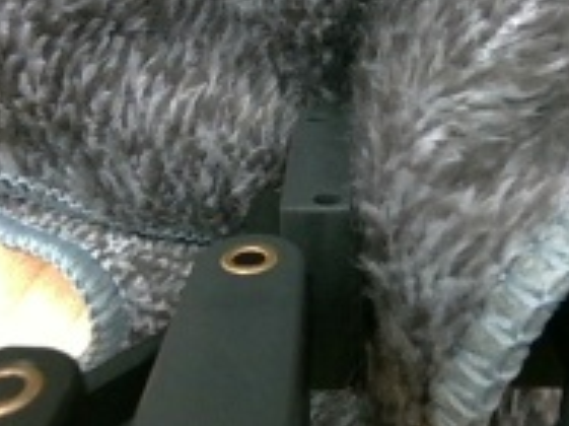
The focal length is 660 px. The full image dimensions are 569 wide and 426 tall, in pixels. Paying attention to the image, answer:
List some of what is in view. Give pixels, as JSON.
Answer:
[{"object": "grey fluffy cloth", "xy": [515, 31]}]

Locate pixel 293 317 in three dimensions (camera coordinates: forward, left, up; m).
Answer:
(0.068, -0.001, -0.011)

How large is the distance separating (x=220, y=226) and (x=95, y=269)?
0.066 feet

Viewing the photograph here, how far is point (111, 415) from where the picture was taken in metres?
0.071

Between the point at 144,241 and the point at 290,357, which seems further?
the point at 144,241

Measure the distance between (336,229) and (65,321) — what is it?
0.049 m

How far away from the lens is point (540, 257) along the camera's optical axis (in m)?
0.070

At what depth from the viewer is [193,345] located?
65mm

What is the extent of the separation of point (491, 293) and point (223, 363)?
0.030 meters

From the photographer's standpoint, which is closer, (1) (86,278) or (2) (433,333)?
(2) (433,333)

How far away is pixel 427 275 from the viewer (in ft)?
0.248

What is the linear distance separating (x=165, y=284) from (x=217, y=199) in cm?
1.5

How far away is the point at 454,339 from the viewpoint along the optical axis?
0.075m

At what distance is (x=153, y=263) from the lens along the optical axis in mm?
108

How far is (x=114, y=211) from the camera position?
0.111 m

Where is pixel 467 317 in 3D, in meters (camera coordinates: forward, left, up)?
(0.074, -0.021, -0.012)

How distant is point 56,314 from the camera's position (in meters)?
0.110

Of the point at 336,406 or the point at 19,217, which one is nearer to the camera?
the point at 336,406
